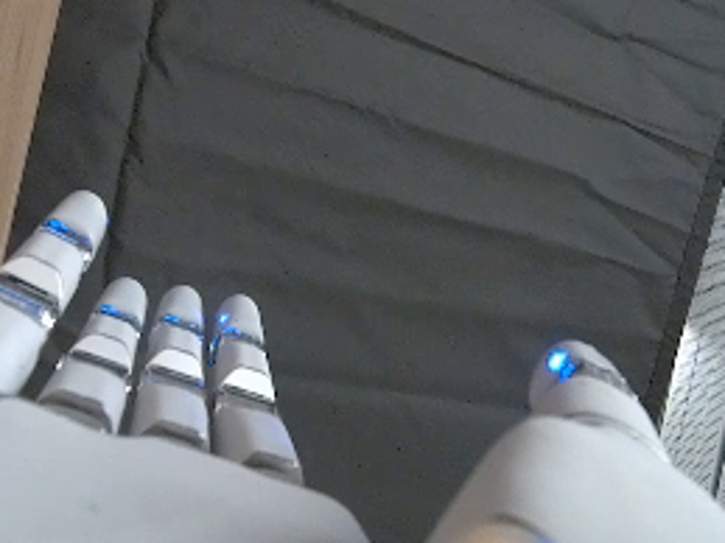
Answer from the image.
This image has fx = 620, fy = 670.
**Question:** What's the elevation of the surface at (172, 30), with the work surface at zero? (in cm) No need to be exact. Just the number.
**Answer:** 8

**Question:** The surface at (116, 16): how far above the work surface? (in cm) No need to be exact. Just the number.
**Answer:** 3

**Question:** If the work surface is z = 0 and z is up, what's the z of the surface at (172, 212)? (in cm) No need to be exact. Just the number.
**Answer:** 12

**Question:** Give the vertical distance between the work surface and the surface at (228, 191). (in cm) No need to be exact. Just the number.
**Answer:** 17

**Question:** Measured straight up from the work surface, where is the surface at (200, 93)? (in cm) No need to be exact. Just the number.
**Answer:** 12

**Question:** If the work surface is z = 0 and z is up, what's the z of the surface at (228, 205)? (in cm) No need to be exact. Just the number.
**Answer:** 18

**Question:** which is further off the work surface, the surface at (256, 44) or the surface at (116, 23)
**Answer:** surface at (256, 44)

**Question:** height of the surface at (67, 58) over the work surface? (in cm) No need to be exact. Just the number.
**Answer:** 0

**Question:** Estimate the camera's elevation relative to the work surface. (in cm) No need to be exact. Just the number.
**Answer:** 12

